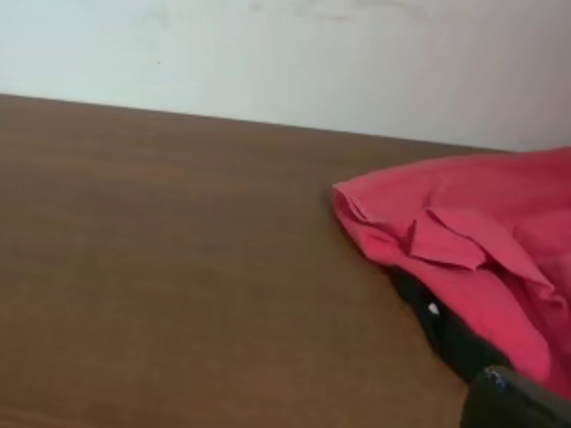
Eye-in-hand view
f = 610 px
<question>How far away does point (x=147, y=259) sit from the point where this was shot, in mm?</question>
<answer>407 mm.</answer>
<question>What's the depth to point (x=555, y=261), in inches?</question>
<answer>17.4 in.</answer>
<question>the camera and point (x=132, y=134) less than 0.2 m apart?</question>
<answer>No.</answer>
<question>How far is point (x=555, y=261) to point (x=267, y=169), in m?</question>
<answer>0.230 m.</answer>
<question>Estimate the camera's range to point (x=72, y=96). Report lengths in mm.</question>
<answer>602 mm.</answer>
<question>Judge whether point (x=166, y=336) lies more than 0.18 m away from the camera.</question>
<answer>Yes.</answer>
